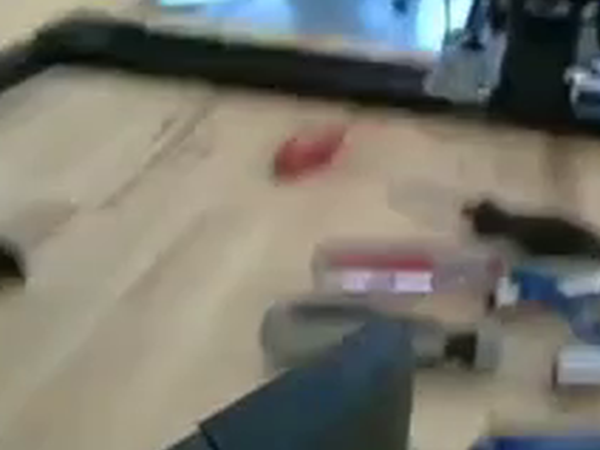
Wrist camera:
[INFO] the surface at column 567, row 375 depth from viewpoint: 0.39 metres
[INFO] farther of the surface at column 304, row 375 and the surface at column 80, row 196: the surface at column 80, row 196
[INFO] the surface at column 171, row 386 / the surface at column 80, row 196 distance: 0.19 metres
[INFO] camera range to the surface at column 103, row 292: 0.46 metres
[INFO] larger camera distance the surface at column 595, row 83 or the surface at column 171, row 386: the surface at column 595, row 83
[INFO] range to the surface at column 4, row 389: 0.40 metres
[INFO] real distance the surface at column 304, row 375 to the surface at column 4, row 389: 0.33 metres
